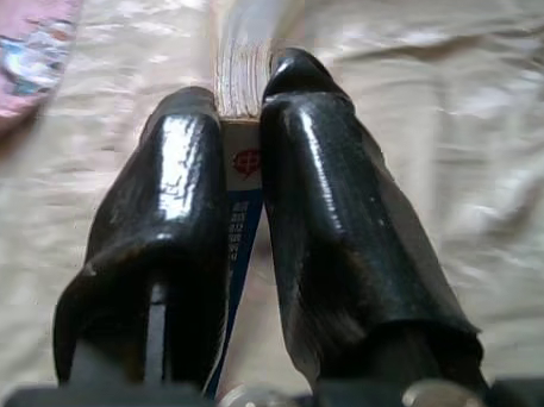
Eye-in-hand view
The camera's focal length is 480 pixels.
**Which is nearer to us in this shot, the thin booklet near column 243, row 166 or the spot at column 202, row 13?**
thin booklet near column 243, row 166

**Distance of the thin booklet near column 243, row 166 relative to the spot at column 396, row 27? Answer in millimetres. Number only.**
723

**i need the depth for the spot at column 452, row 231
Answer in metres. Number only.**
0.502

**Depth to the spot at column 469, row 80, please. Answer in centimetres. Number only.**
65.3

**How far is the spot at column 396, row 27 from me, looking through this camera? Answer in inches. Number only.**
28.8

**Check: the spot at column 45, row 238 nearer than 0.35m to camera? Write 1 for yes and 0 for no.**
0

